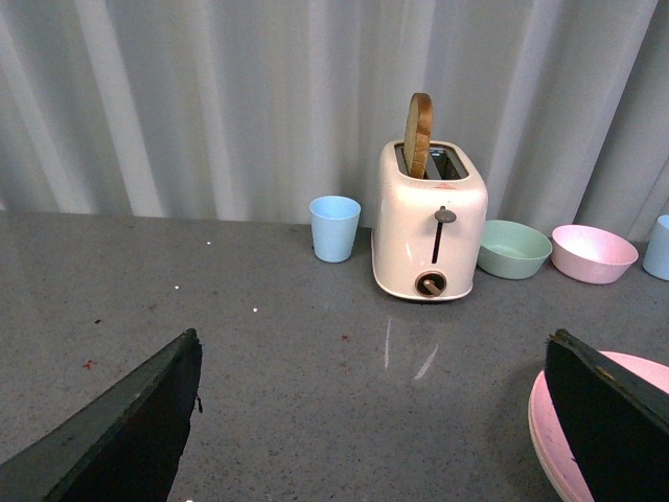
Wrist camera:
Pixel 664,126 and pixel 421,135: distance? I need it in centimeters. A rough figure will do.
39 centimeters
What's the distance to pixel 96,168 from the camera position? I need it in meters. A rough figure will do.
0.74 meters
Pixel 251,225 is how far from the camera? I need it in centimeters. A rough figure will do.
75 centimeters
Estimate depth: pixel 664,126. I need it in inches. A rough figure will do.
24 inches
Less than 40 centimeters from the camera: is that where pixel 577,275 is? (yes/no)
No
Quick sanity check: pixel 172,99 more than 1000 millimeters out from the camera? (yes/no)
No
